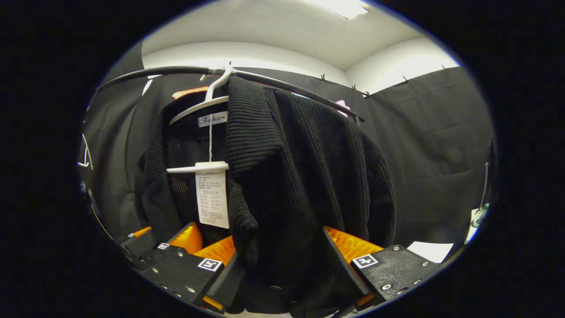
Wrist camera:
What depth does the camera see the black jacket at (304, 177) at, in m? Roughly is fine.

0.12 metres

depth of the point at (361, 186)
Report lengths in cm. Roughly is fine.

11 centimetres

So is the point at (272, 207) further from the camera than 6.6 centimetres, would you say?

yes

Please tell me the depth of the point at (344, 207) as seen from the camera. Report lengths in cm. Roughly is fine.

12 centimetres

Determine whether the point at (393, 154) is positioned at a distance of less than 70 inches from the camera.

yes

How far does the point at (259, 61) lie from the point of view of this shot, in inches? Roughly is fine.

48 inches

